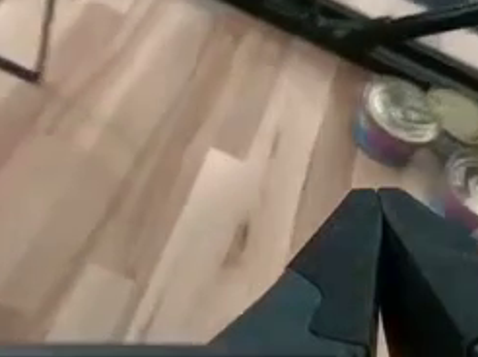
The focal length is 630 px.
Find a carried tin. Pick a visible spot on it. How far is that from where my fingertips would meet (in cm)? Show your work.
Where the fingertips would meet: at (382, 219), depth ≈ 11.0 cm
Carried tin: at (395, 123), depth ≈ 61.2 cm
Forward = object depth - fingertip depth = 61.2 - 11.0 = 50.2 cm
Right of the fingertips ≈ 5.9 cm
Down from the fingertips ≈ -0.6 cm
Total distance = sqrt(forward^2 + right^2 + down^2) = sqrt(50.2^2 + 5.9^2 + (-0.6)^2) = 50.5 cm
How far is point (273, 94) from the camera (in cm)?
63.0
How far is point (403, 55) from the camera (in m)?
0.736
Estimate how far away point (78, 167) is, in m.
0.484
